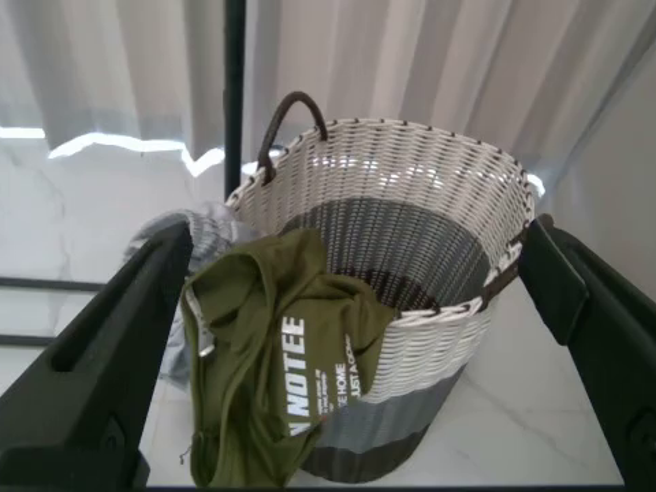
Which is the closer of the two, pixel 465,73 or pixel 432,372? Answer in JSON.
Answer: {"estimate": "pixel 432,372"}
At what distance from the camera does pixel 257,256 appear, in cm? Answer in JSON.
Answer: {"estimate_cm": 31.6}
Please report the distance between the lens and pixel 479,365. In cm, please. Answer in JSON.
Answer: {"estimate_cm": 90.8}
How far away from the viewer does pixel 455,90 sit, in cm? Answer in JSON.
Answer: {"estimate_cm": 124.7}
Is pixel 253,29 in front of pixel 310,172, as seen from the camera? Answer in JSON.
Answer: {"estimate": false}
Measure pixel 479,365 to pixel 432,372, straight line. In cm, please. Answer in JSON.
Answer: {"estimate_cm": 50.7}
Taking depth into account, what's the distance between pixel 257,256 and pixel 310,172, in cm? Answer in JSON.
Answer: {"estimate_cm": 34.9}
